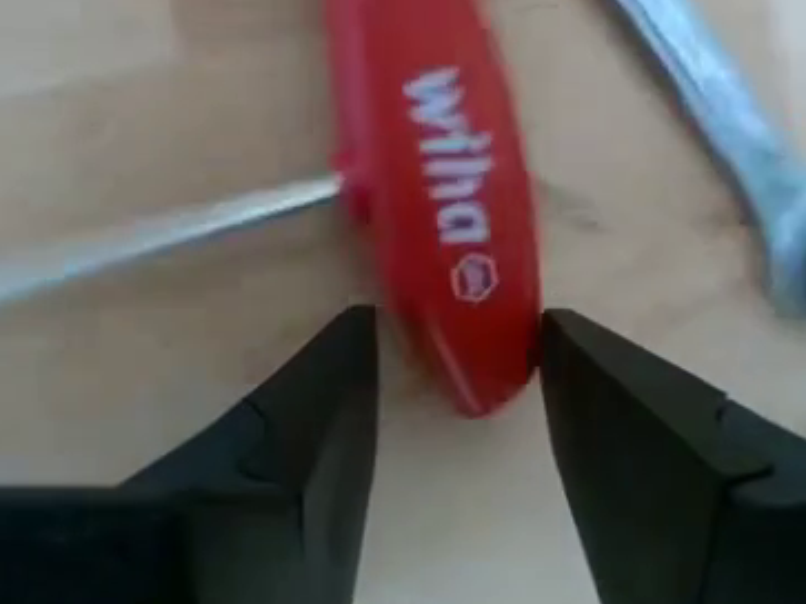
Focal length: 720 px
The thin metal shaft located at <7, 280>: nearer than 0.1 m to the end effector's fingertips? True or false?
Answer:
true
